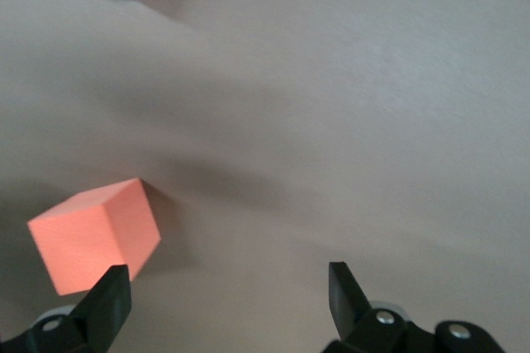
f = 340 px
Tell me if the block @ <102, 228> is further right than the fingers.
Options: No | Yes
No

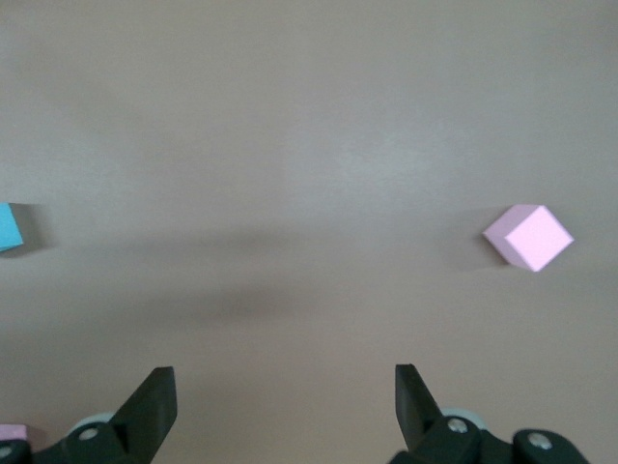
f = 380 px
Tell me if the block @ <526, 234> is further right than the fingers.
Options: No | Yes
Yes

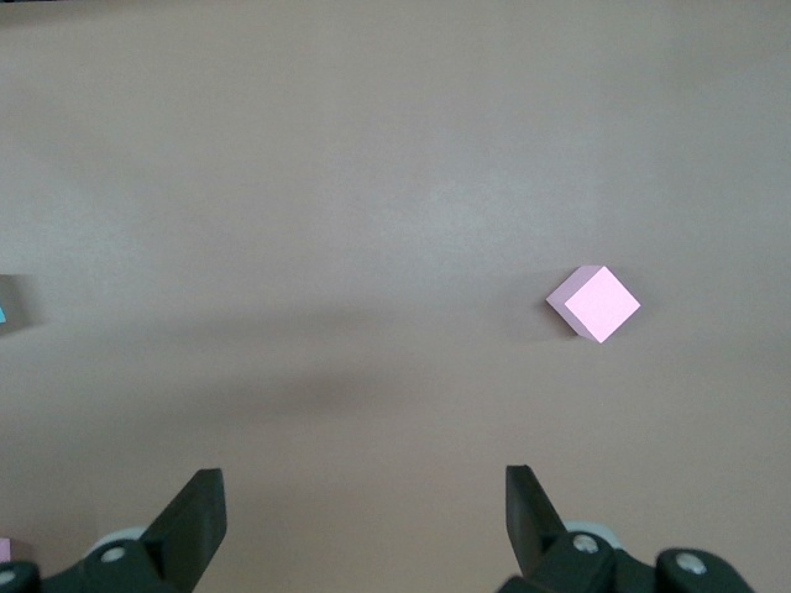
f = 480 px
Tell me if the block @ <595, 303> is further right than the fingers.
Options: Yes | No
Yes

